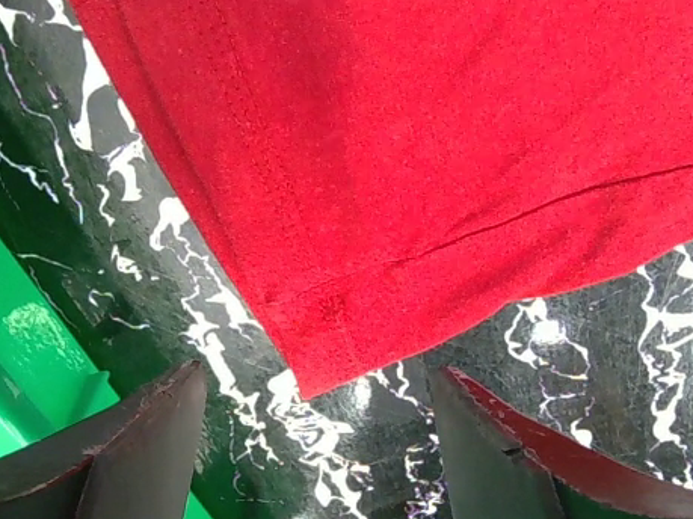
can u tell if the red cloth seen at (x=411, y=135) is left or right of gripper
right

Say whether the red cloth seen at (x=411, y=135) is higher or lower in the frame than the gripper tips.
higher

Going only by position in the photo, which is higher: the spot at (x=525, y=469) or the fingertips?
the fingertips

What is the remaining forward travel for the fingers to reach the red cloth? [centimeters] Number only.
6.6

